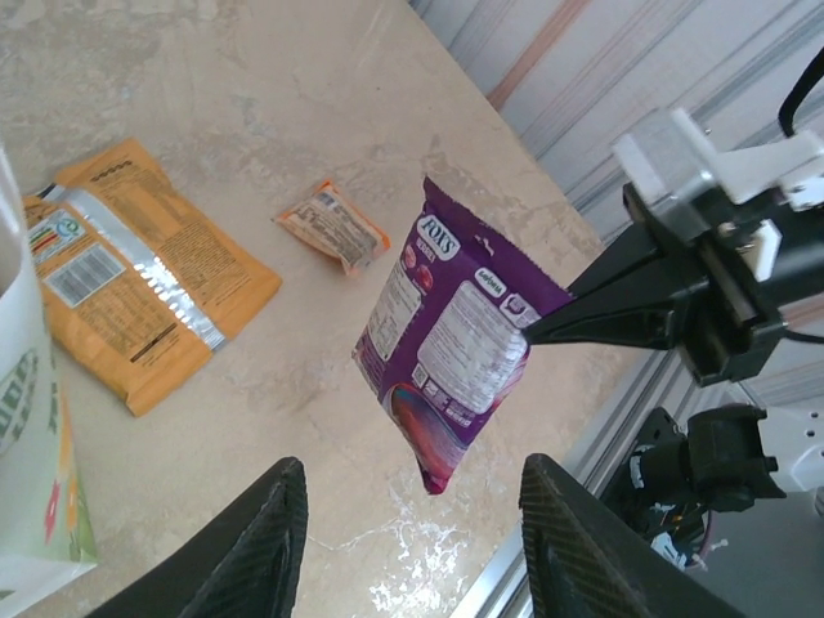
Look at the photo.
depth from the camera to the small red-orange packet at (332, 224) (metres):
0.488
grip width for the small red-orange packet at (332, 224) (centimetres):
9.0
